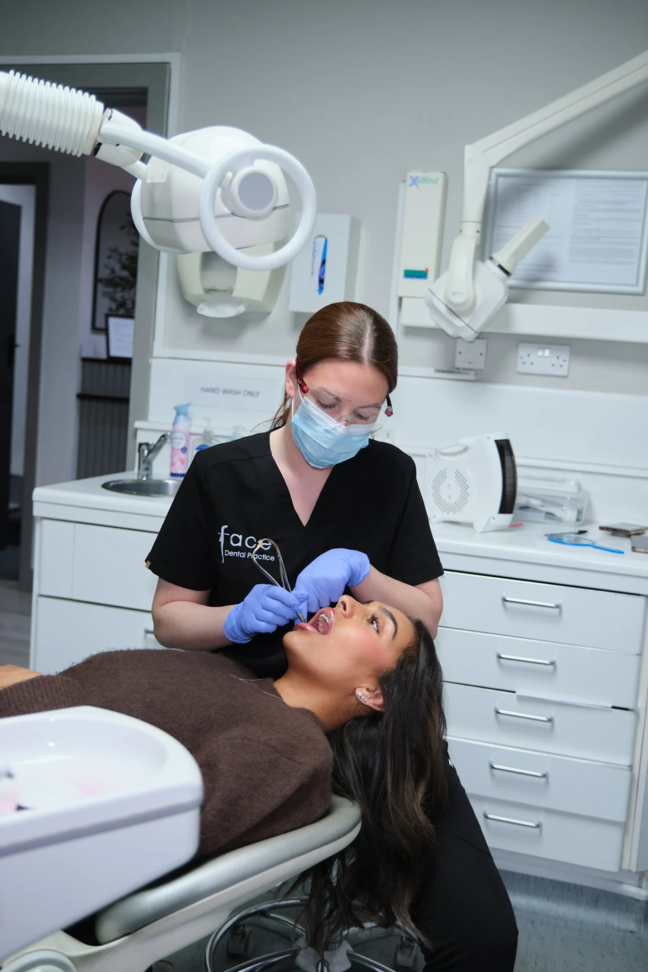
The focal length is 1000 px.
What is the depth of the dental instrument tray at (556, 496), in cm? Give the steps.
Opposite edges: (516, 498), (589, 498)
Real size ≈ 20.2 cm
Size in the image = 589 - 516 = 73 px
Distance = focal length · real size / size in the image = 1000 · 20.2 / 73 = 276.7 cm
